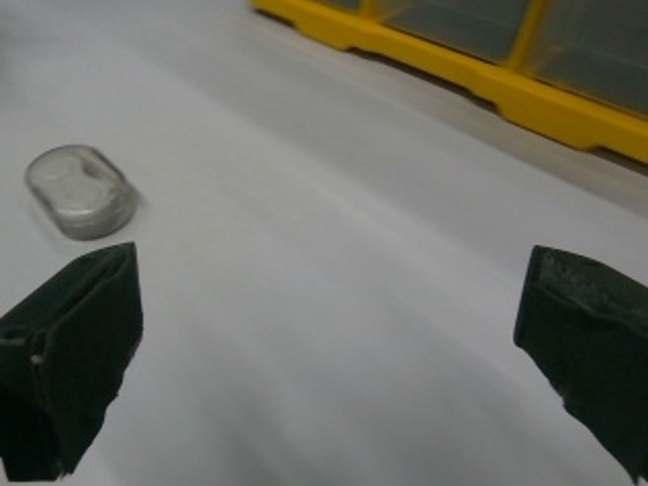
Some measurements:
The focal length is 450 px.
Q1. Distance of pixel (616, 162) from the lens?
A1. Its depth is about 27.8 centimeters.

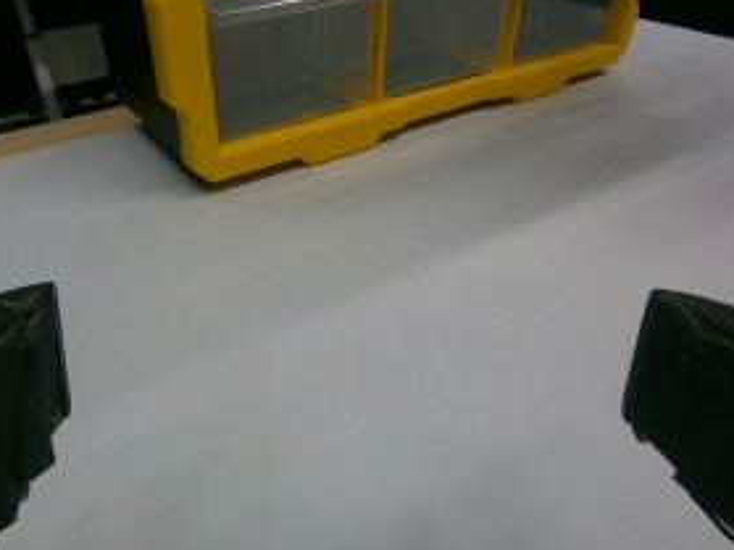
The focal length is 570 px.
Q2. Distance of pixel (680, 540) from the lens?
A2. Its depth is about 18.1 centimeters.

